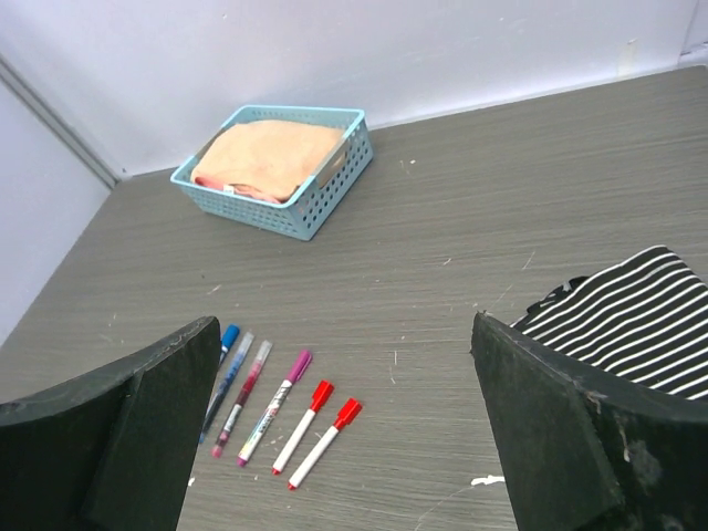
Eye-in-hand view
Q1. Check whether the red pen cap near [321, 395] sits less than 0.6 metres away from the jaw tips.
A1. Yes

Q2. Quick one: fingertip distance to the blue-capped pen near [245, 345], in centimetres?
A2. 42.7 centimetres

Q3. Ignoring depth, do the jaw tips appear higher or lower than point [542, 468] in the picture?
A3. Higher

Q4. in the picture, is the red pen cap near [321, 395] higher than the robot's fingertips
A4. No

